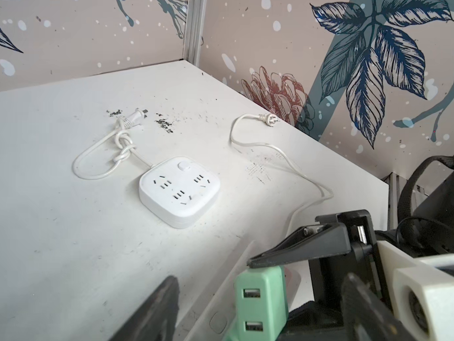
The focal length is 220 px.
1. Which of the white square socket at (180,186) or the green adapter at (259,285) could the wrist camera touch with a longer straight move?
The white square socket.
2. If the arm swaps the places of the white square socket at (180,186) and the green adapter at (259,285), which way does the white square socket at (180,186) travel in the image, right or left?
Right.
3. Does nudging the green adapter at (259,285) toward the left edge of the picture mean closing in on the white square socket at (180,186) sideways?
Yes.
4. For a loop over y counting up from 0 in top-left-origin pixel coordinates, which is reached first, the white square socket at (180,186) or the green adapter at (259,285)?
The white square socket.
